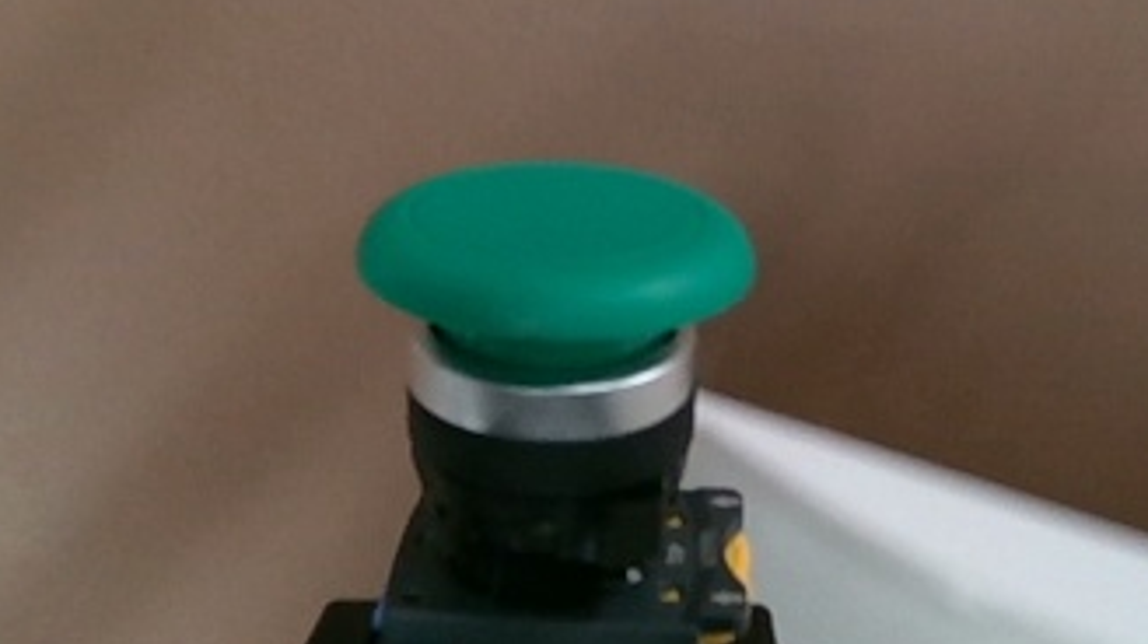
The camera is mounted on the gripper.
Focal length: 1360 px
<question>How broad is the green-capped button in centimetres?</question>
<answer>3.9</answer>
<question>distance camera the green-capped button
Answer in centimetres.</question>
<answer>13.0</answer>
